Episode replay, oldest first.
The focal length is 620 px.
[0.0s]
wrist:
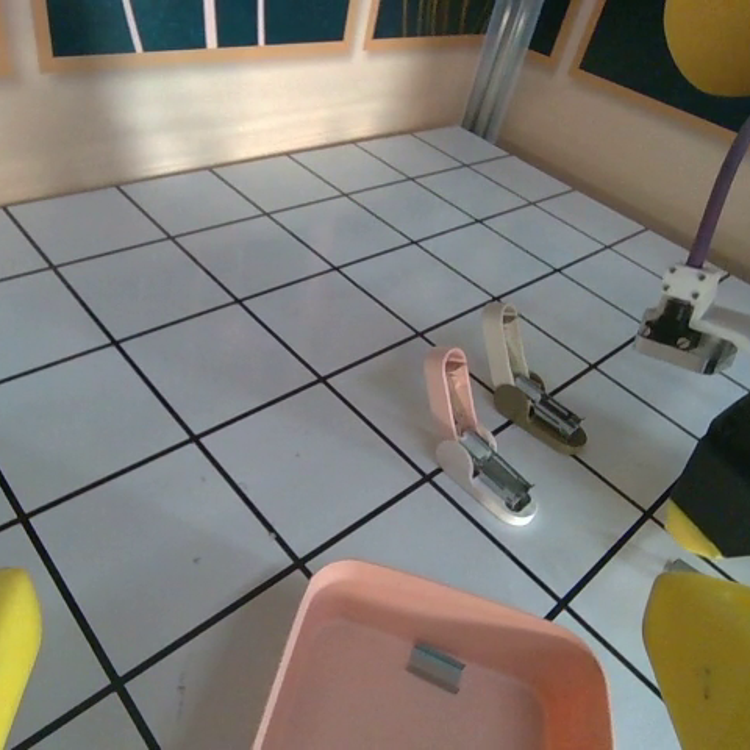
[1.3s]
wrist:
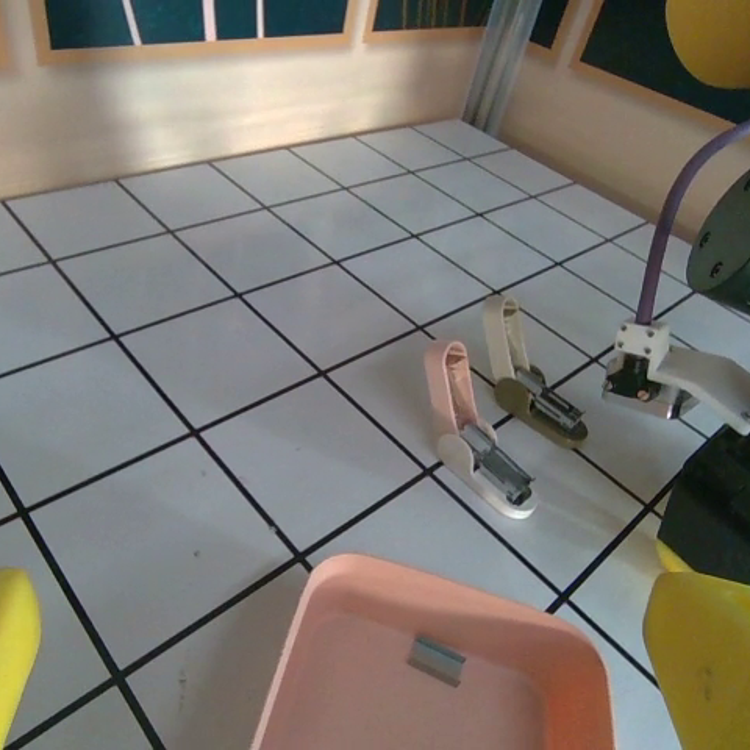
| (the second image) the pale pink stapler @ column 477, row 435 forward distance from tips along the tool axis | 247 mm |
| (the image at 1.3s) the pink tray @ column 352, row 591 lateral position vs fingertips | right by 7 mm |
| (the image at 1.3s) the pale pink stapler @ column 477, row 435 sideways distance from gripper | right by 83 mm |
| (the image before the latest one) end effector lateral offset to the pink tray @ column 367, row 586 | right by 14 mm |
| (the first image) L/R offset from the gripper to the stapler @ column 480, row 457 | right by 85 mm |
